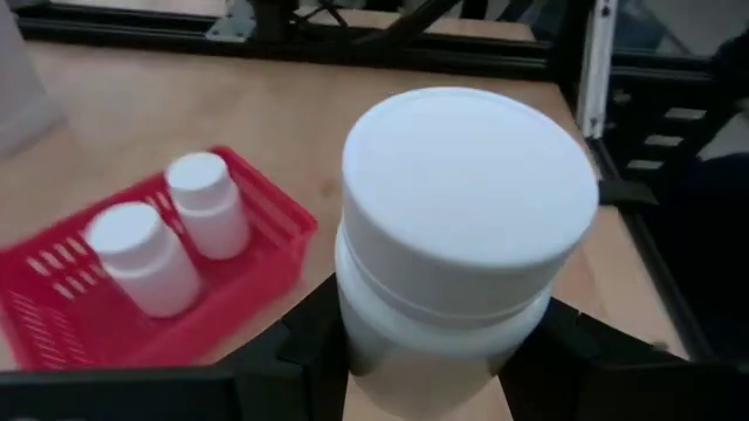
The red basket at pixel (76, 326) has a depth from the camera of 0.23 m.
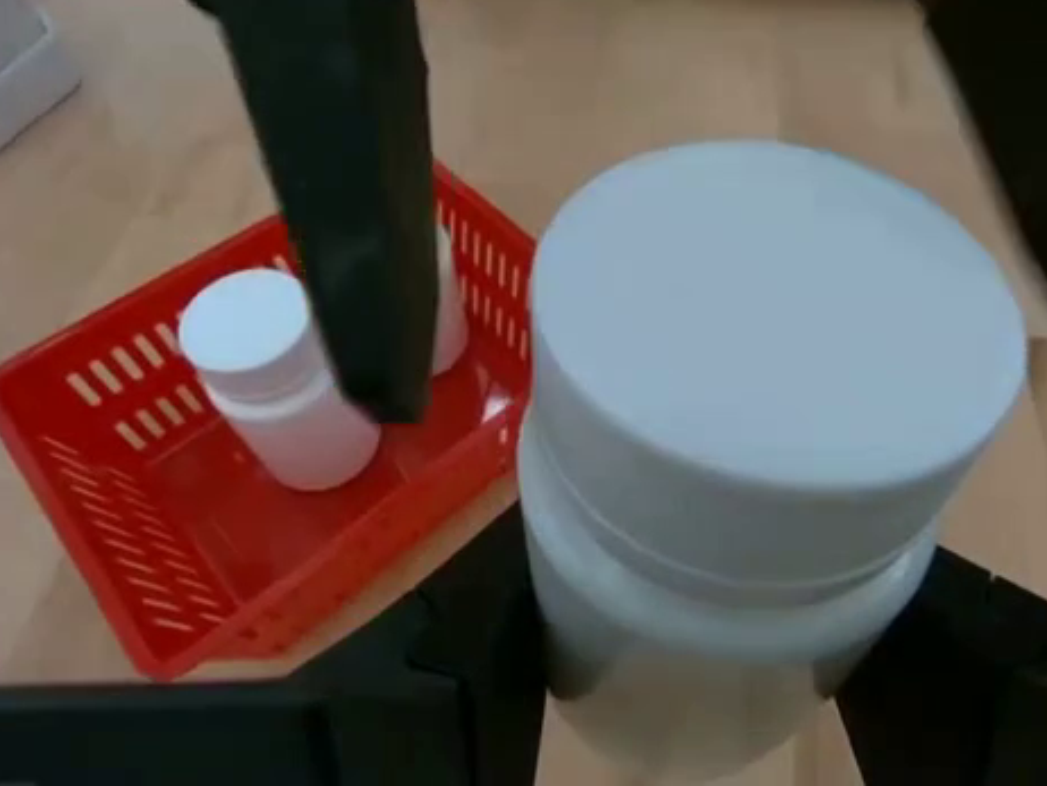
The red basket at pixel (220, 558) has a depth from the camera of 0.23 m.
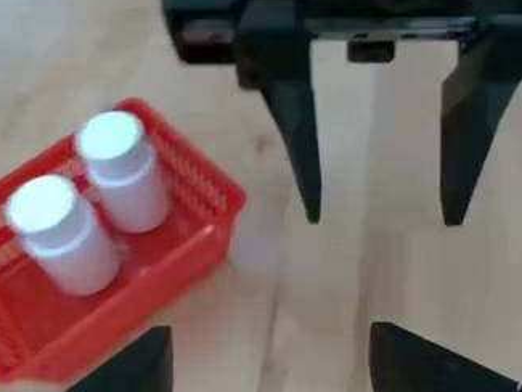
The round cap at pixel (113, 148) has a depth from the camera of 0.28 m.
